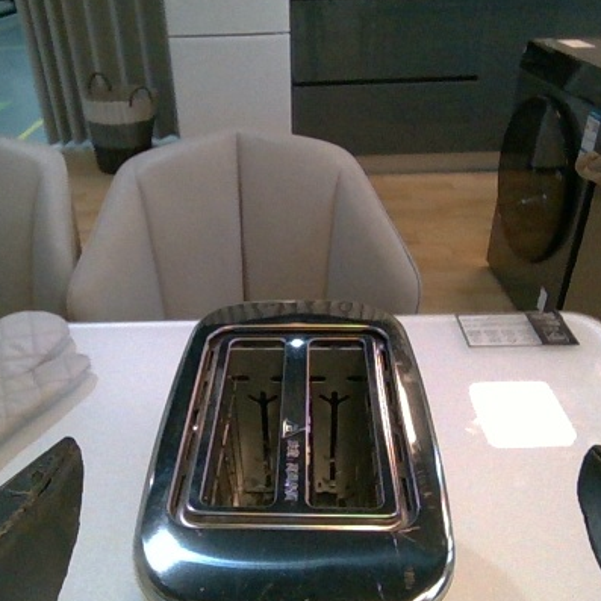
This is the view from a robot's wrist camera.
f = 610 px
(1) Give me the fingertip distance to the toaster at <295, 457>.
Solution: 228 millimeters
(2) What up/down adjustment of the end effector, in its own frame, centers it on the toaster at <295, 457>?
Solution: 153 millimeters down
